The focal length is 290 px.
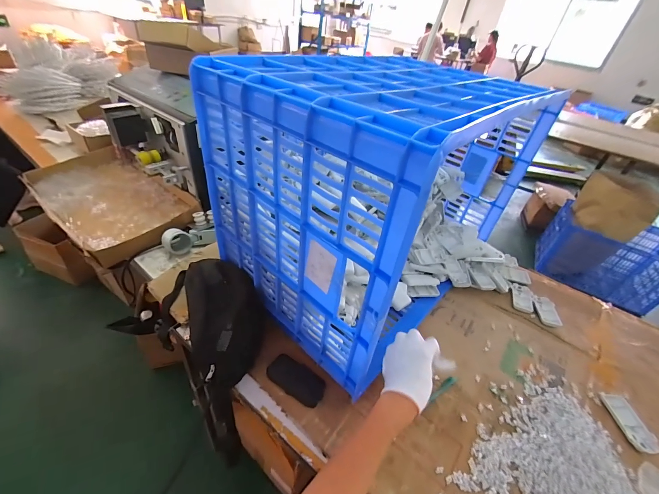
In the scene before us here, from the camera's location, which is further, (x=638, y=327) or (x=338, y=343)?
(x=638, y=327)

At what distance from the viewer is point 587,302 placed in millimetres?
732

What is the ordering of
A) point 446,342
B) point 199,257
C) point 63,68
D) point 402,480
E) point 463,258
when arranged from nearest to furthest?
point 402,480 < point 446,342 < point 199,257 < point 463,258 < point 63,68

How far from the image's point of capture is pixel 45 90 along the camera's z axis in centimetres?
120.2

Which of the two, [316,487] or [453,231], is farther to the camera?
[453,231]

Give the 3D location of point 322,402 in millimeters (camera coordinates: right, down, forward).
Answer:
(-12, 275, 521)

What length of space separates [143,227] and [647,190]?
6.632ft

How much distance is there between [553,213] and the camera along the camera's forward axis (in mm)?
1789

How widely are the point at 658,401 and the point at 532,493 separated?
34.8 cm

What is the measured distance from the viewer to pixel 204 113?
46.6 centimetres

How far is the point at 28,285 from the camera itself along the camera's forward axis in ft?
4.488

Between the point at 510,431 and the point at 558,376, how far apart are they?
17.4 centimetres

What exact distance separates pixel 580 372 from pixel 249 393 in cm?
65.2

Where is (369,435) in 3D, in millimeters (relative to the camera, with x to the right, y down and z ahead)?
(57, 267, 417)

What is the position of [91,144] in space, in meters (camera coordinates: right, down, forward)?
(-0.809, -0.347, 1.002)

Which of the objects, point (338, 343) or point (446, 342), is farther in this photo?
point (446, 342)

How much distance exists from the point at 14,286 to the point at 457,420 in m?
1.880

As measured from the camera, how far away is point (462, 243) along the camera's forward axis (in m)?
0.765

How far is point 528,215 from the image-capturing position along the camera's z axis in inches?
79.77

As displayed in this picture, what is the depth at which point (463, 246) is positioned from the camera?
772 millimetres

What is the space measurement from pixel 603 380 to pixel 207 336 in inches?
30.46

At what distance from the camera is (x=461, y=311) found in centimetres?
70.4

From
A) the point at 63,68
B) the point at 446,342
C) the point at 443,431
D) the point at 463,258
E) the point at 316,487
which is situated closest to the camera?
the point at 316,487
